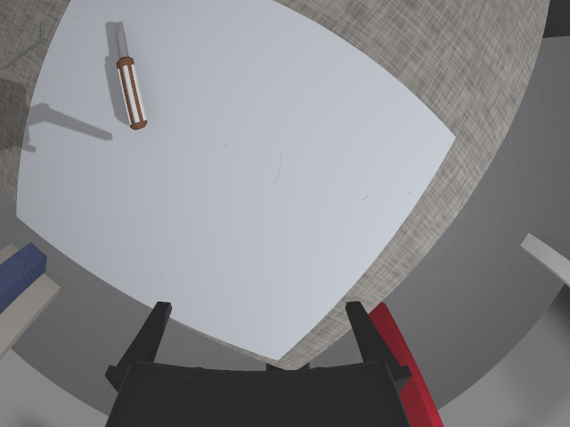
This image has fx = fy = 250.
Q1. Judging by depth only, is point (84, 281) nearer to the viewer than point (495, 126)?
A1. Nope

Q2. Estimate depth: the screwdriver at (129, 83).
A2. About 6.1 in

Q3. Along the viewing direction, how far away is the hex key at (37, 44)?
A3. About 5.0 in

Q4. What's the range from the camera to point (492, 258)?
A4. About 57.1 in

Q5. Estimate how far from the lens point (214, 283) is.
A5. About 9.8 in

